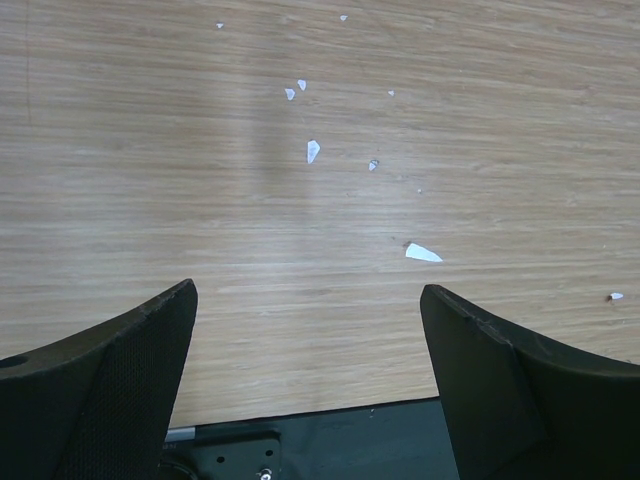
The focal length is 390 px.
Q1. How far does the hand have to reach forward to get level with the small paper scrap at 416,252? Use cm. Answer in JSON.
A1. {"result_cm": 11.8}

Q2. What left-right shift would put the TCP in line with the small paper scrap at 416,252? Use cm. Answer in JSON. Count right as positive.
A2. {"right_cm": 8.3}

